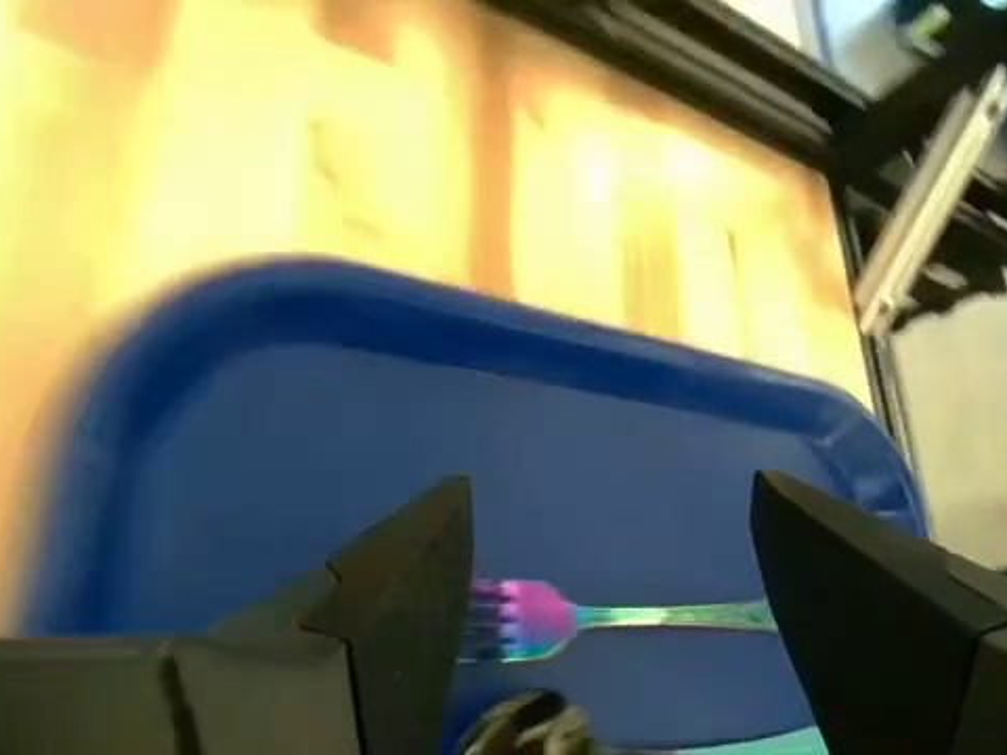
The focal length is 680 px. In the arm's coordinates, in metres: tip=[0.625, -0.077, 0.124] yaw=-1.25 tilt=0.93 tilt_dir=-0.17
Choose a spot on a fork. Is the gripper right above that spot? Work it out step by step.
Fork: pixel (527, 619)
Where the gripper would land: (374, 592)
Gap right in the image ≈ 0.050 m
Gap up in the image ≈ -0.006 m
Image right, in the arm's axes = (cos(yaw), sin(yaw)) = (cos(-1.25), sin(-1.25)) = (0.315, -0.949)
Image up, in the arm's axes = (-sin(yaw), cos(yaw)) = (0.949, 0.315)
Move = gap right × image right + gap up × image up = 0.050 × (0.315, -0.949) + (-0.006) × (0.949, 0.315) = (0.010, -0.049) m
Goal = tip + move = (0.625, -0.077) + (0.010, -0.049) = (0.635, -0.126) m
Distance to move = √(0.010² + (-0.049)²) = 0.050 m
Lined up (within 0.02 m)? 0.050 ≥ 0.02, so no
